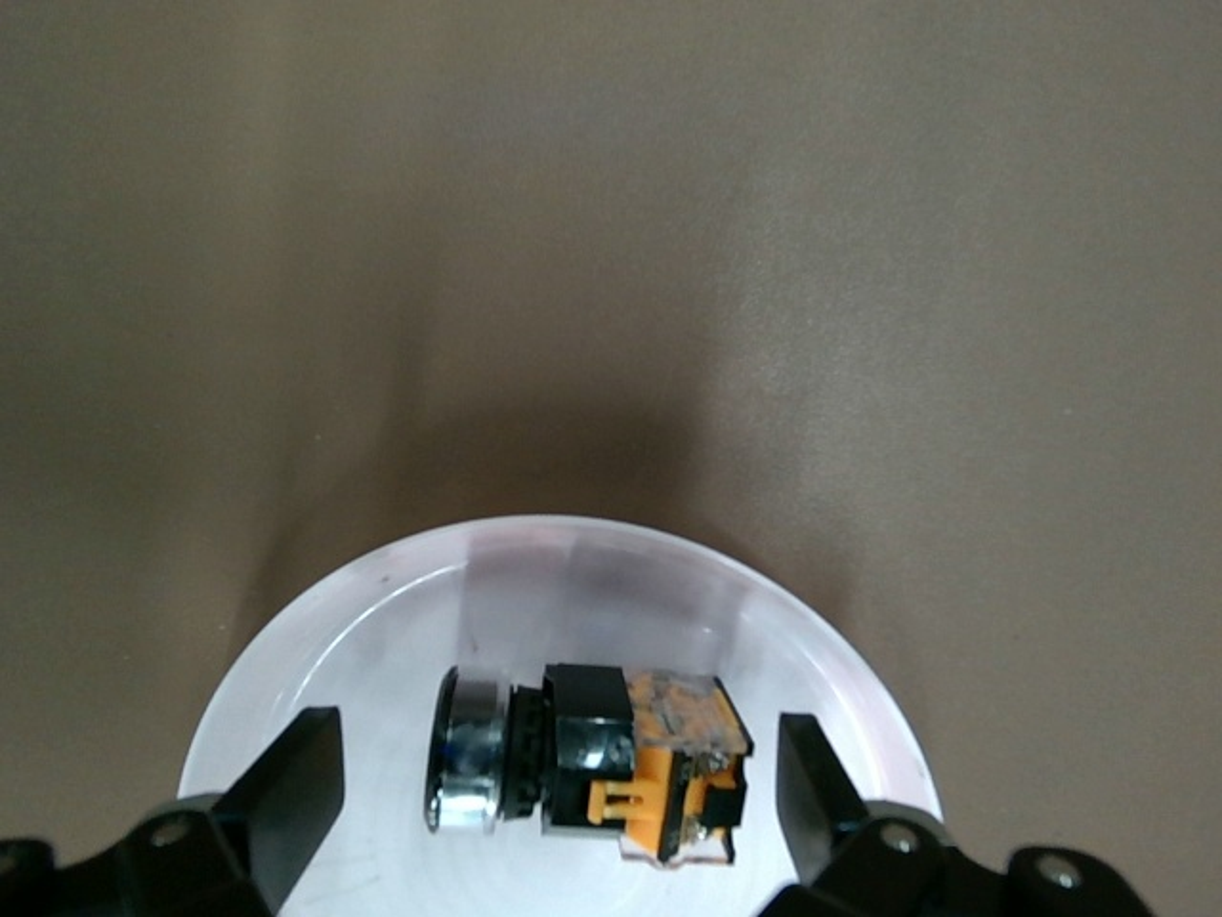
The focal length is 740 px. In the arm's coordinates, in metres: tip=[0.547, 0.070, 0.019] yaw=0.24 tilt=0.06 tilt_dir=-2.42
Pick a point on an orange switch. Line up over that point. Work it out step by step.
Orange switch: at (611, 761)
Going straight down, the gripper lands at: (567, 730)
Offset right in the picture: about 0.011 m
Offset up in the picture: about -0.002 m
Picture right, in the arm's axes = (cos(yaw), sin(yaw)) = (cos(0.24), sin(0.24)) = (0.971, 0.238)
Picture up, in the arm's axes = (-sin(yaw), cos(yaw)) = (-0.238, 0.971)
Move = offset right * picture right + offset up * picture up = 0.011 * (0.971, 0.238) + (-0.002) * (-0.238, 0.971) = (0.011, 0.001) m
New position = tip + move = (0.547, 0.070) + (0.011, 0.001) = (0.558, 0.071) m
Length of the move = sqrt(0.011^2 + 0.001^2) = 0.011 m
Lined up already (within 0.02 m)? 0.011 < 0.02, so yes
